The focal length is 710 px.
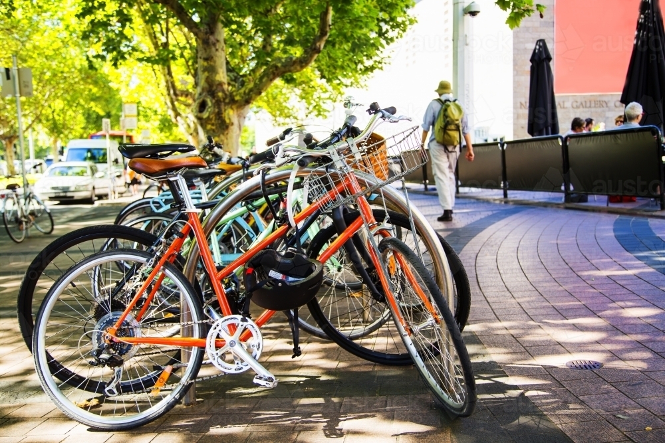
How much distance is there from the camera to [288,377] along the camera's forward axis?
383 centimetres

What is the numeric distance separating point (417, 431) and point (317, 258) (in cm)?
98

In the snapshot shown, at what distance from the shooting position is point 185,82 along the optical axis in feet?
89.1

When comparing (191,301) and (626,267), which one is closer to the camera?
(191,301)

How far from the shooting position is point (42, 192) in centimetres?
2552

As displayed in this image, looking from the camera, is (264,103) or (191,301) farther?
(264,103)

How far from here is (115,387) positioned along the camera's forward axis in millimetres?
3312

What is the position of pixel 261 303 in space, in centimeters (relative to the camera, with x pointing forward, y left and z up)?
(328, 33, -38)

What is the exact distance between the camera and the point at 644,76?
13945 millimetres

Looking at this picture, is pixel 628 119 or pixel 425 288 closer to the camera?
pixel 425 288

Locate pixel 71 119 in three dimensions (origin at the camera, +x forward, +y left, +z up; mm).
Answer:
(59594, 21797, 8497)

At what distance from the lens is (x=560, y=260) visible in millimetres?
6922

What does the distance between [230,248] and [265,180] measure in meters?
1.65

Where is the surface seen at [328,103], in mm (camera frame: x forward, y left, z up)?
(34719, 178, 5759)

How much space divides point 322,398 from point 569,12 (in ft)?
80.8

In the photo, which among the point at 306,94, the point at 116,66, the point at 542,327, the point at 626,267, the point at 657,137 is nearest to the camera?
the point at 542,327

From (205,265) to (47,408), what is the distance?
1.08m

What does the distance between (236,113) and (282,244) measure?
11.8 metres

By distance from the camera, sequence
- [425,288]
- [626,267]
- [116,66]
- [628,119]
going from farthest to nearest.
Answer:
1. [116,66]
2. [628,119]
3. [626,267]
4. [425,288]

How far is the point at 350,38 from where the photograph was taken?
1659cm

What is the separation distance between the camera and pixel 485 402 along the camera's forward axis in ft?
10.7

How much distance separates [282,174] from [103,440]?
1456 millimetres

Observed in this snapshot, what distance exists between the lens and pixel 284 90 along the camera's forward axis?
35500 millimetres
